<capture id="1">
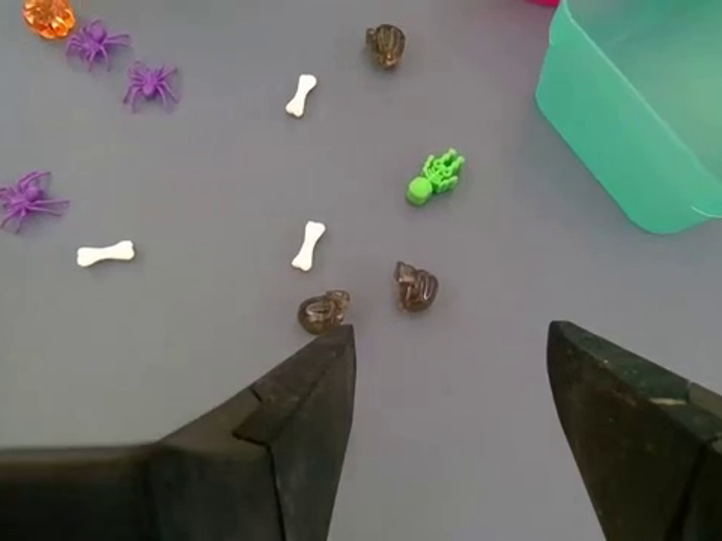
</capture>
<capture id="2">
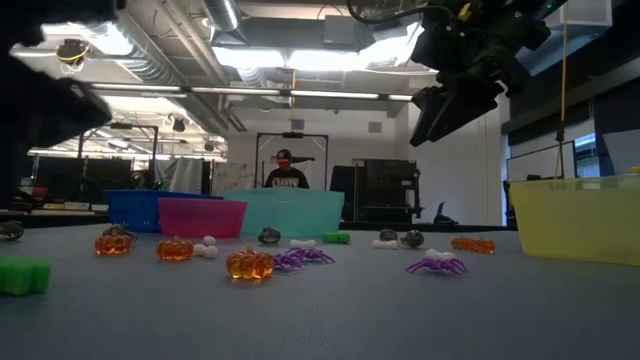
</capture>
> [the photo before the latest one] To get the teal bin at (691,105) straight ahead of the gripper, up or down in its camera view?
up
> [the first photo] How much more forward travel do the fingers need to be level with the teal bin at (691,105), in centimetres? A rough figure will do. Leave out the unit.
20
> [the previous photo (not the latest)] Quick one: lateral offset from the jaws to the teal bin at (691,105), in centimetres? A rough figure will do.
16 to the right
